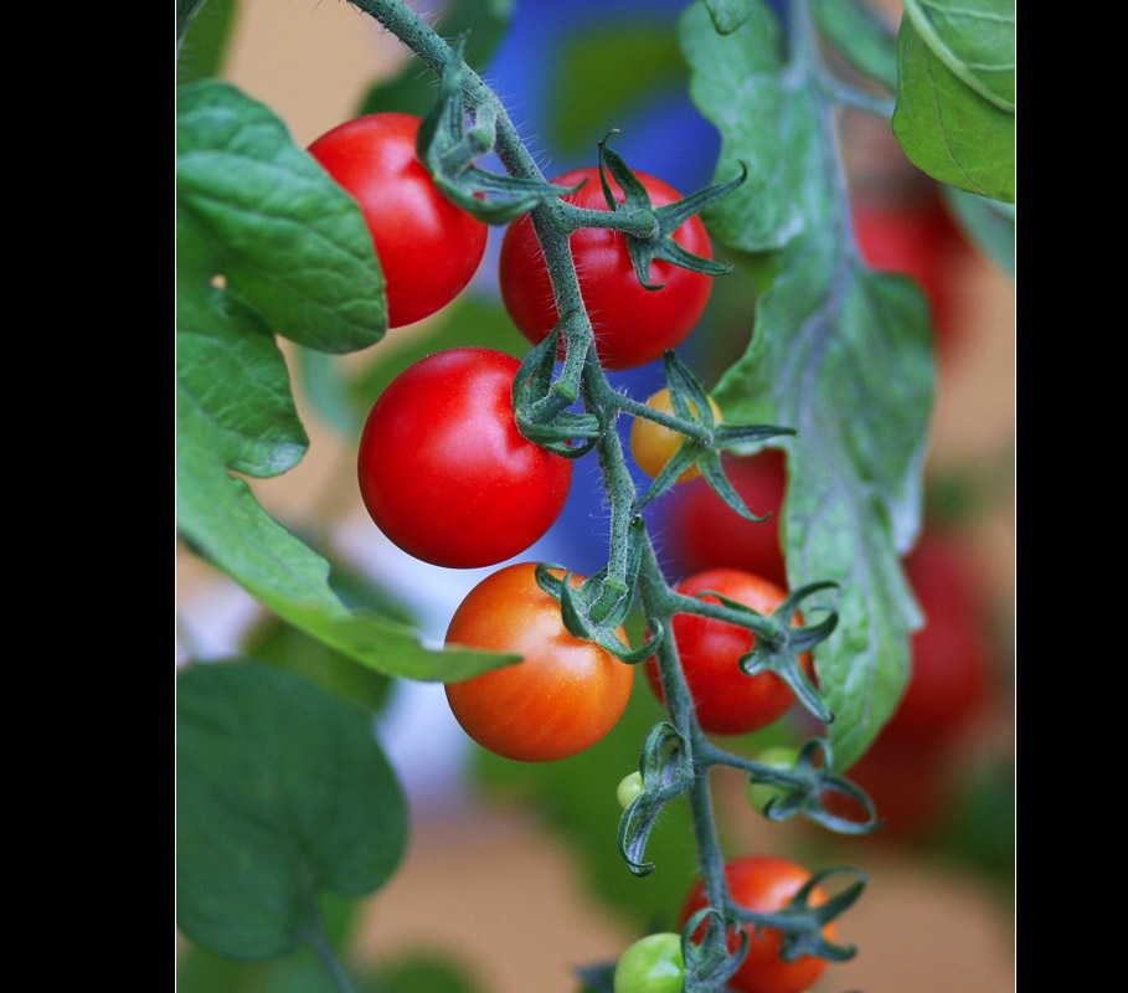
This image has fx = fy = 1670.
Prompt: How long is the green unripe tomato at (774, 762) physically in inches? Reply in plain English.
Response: From one end to the other, the green unripe tomato at (774, 762) is roughly 0.4 inches.

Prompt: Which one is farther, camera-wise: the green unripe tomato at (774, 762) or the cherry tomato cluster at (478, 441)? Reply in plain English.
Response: When the green unripe tomato at (774, 762) and the cherry tomato cluster at (478, 441) are compared by camera distance, the farther is the green unripe tomato.

